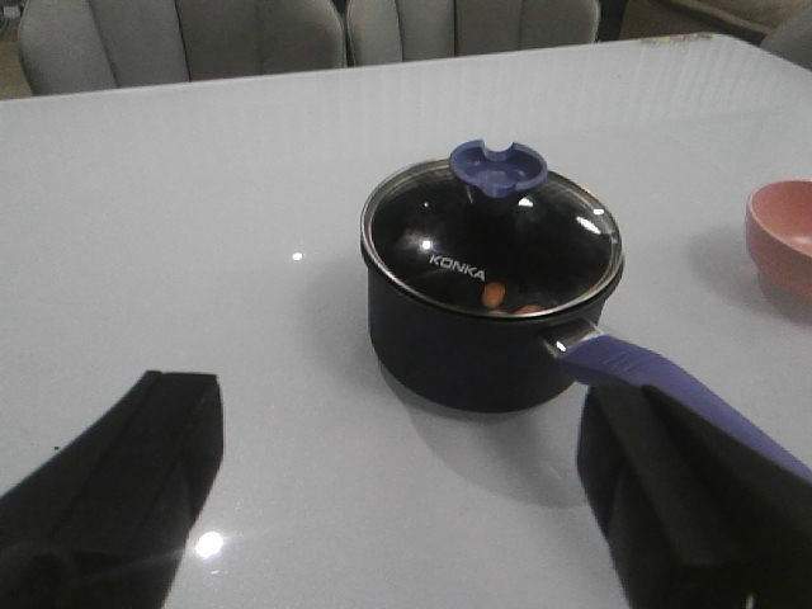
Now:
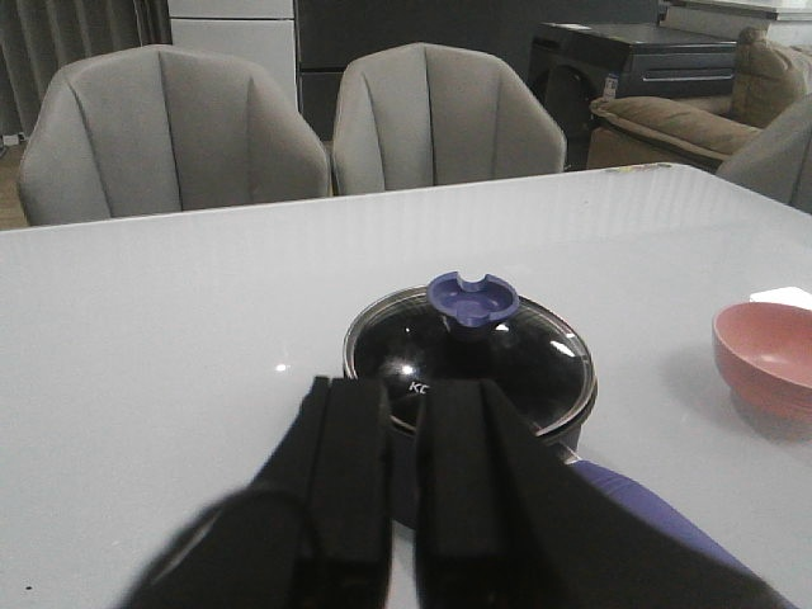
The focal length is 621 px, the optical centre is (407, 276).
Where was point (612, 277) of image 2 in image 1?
[642, 155]
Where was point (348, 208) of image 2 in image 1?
[363, 81]
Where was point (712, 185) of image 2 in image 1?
[752, 62]
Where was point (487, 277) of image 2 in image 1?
[515, 145]
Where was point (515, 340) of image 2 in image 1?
[541, 214]
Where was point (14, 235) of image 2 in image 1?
[17, 105]
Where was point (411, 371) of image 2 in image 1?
[431, 244]
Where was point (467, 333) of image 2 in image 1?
[491, 204]
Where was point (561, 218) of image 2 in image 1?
[591, 93]
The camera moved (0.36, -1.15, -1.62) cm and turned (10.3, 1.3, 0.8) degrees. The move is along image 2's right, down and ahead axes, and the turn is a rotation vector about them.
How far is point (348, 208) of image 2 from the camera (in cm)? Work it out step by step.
In image 1: (363, 81)
Lens distortion: small
Without the rotation = (363, 81) rotated by (-10.3, -1.3, -0.8) degrees = (349, 199)
Disparity in y = 199 − 208 = -9 px, too small to triangulate
Depth by eye ≈ 90.1 cm
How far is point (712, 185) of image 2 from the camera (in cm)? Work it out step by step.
In image 1: (752, 62)
Lens distortion: small
Without the rotation = (752, 62) rotated by (-10.3, -1.3, -0.8) degrees = (717, 178)
Disparity in y = 178 − 185 = -7 px, too small to triangulate
Depth by eye ≈ 103.8 cm
